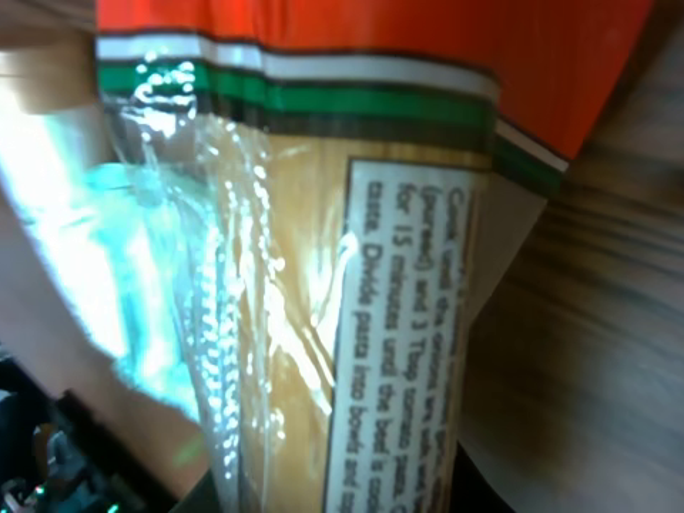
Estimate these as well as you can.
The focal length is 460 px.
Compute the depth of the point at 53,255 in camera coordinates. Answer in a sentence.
The distance from the camera to the point at 53,255 is 23.6 cm.
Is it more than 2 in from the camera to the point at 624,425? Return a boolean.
True
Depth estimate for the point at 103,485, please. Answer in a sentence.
The distance between the lens and the point at 103,485 is 39.1 cm.
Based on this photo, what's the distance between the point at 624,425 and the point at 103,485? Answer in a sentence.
Going straight from the point at 624,425 to the point at 103,485 covers 41.3 cm.
